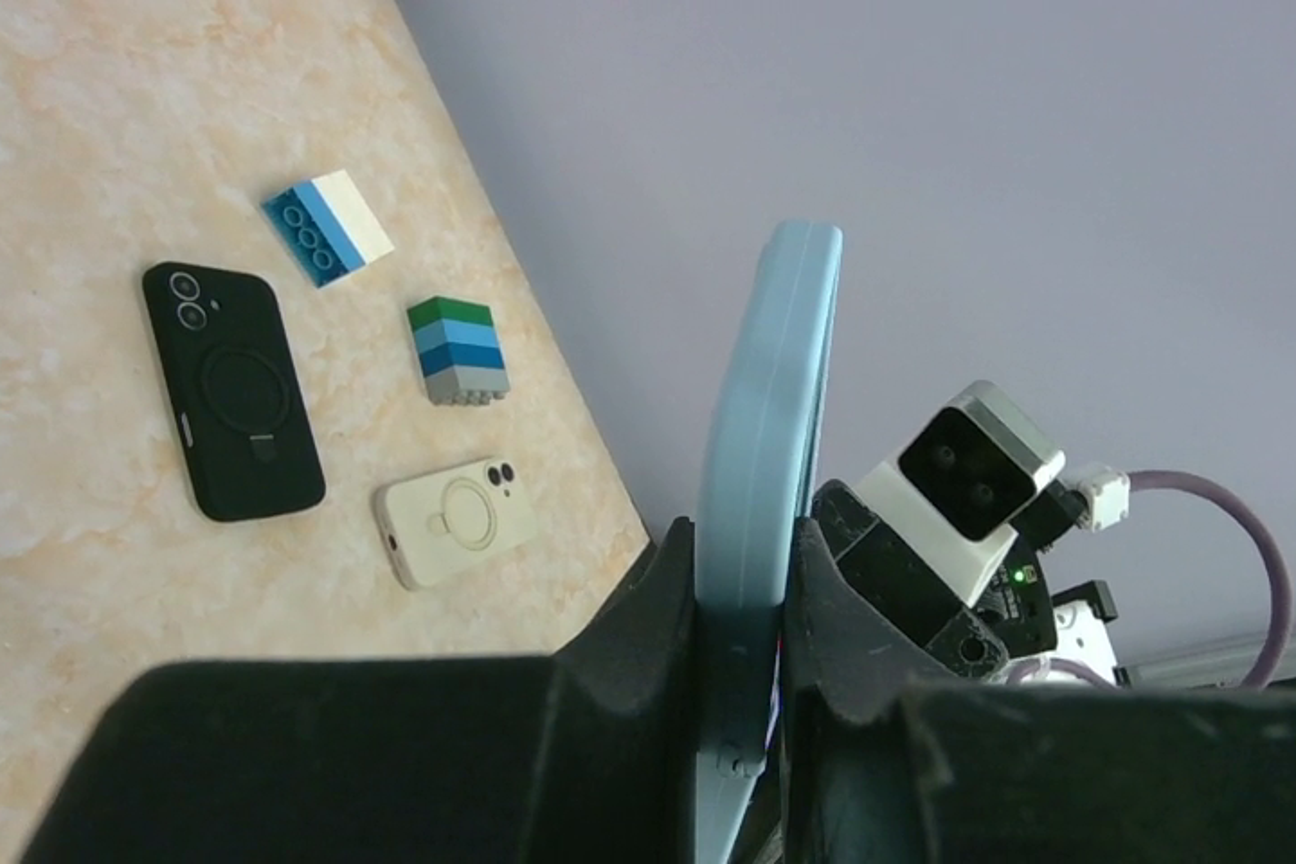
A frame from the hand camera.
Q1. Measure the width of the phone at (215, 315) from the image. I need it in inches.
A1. 2.8in.

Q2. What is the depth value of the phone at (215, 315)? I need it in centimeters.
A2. 44.9cm.

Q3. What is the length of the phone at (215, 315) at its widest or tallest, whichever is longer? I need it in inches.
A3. 5.9in.

